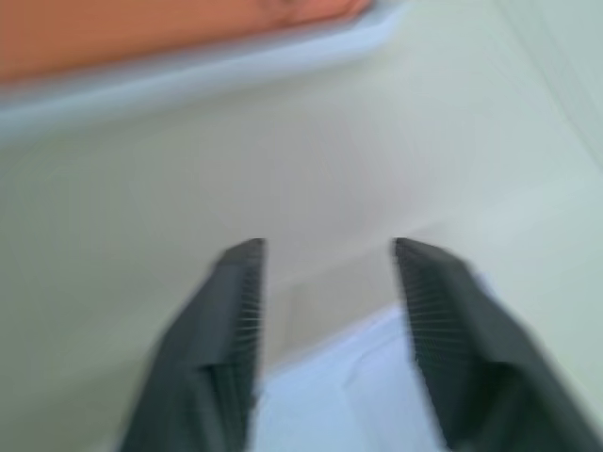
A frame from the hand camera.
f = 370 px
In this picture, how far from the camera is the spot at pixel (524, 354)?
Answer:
Looks like 6.0 centimetres.
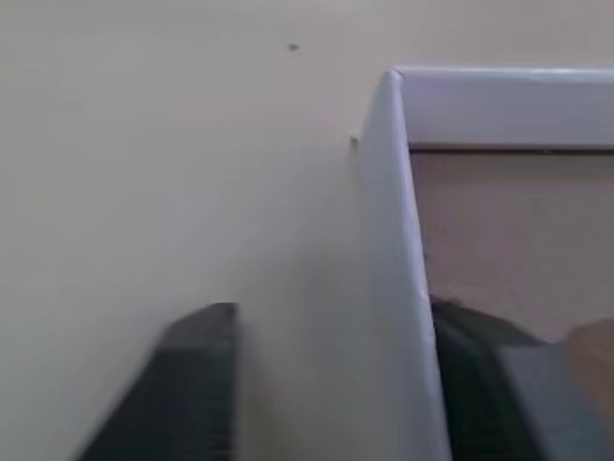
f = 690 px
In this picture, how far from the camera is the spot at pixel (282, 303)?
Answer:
Looks like 11.2 centimetres.
